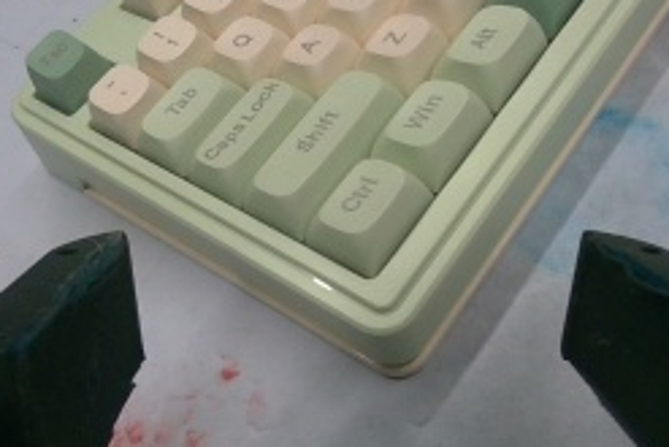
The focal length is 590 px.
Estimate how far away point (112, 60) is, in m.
0.168
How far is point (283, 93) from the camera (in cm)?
13.6
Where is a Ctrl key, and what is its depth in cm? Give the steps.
Location: (364, 218)
Edge pixels: (336, 257), (402, 169)
Apparent span = sqrt((402 - 336)^2 + (257 - 169)^2) = 110 px
Actual span ≈ 2.2 cm
Depth = focal length * actual span / apparent span = 590 * 2.2 / 110 = 11.8 cm
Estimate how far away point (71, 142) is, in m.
0.159
